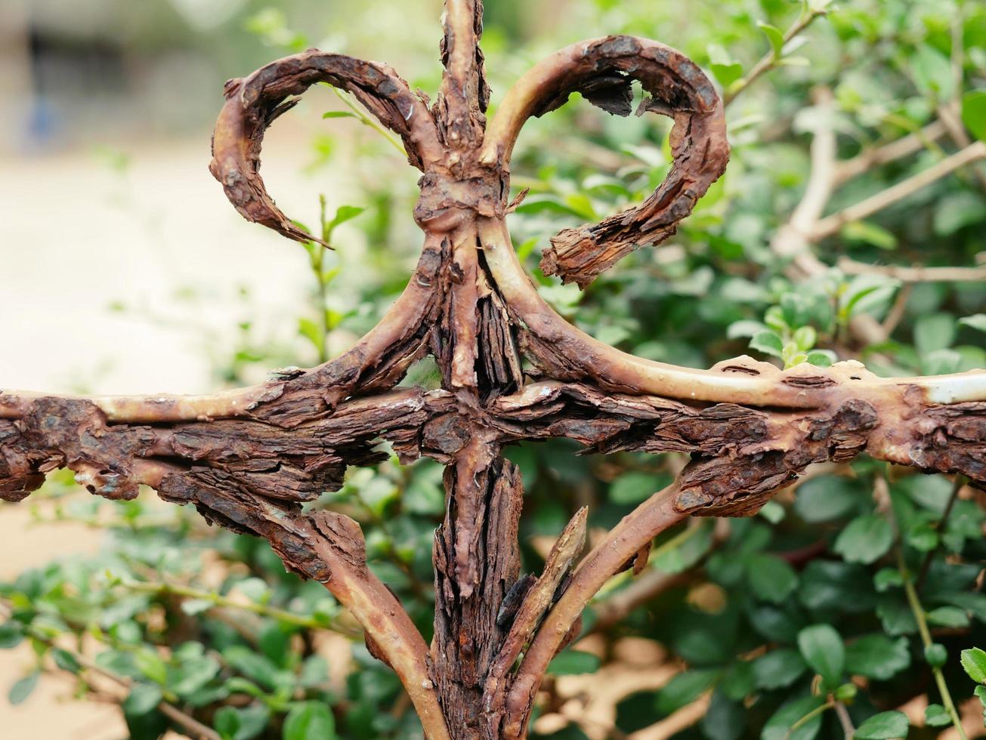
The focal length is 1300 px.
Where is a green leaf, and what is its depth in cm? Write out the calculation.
Pixel: (826, 497)
Edges: (794, 506), (860, 490)
Span in pixels = sqrt((860 - 794)^2 + (506 - 490)^2) = 68 px
Real span: about 2.8 cm
Distance = focal length * real span / span in pixels = 1300 * 2.8 / 68 = 53.5 cm
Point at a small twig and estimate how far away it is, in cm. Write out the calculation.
Pixel: (241, 606)
Edges: (122, 582), (361, 633)
Span in pixels = sqrt((361 - 122)^2 + (633 - 582)^2) = 244 px
Real span: about 9.8 cm
Distance = focal length * real span / span in pixels = 1300 * 9.8 / 244 = 52.2 cm
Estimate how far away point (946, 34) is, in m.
0.614
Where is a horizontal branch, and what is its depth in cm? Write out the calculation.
Pixel: (889, 152)
Edges: (835, 175), (946, 127)
Span in pixels = sqrt((946 - 835)^2 + (175 - 127)^2) = 121 px
Real span: about 6.1 cm
Distance = focal length * real span / span in pixels = 1300 * 6.1 / 121 = 65.5 cm
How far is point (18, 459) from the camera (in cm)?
41.5
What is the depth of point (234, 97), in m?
0.403
